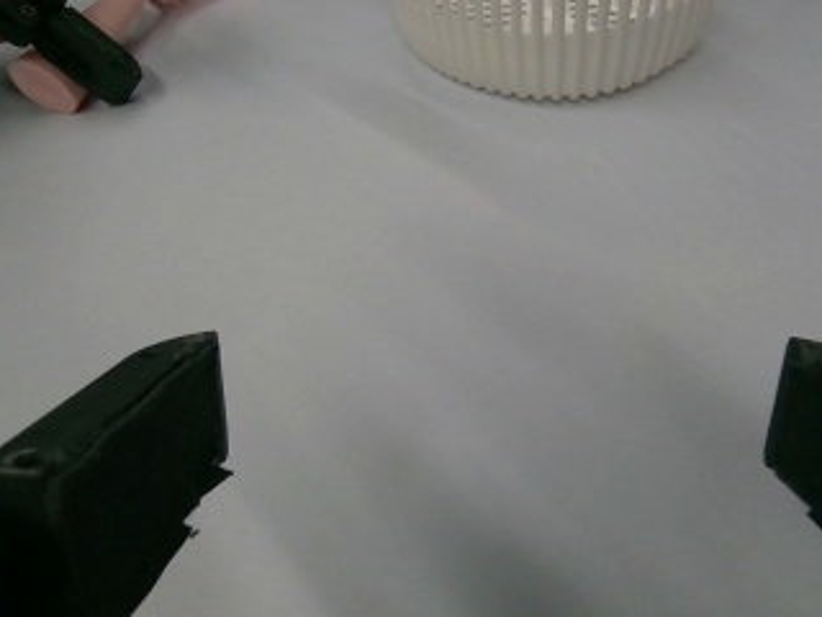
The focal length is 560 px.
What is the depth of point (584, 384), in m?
0.158
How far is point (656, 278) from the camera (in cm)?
17.5
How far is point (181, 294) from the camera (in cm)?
20.2
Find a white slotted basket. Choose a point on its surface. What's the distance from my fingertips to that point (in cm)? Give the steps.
Where the fingertips would meet: at (482, 340), depth ≈ 11.2 cm
White slotted basket: at (527, 47), depth ≈ 21.4 cm
Forward = object depth - fingertip depth = 21.4 - 11.2 = 10.2 cm
Right of the fingertips ≈ 2.6 cm
Down from the fingertips ≈ -10.7 cm
Distance = √(forward² + right² + down²) = √(10.2² + 2.6² + (-10.7)²) = 15.0 cm
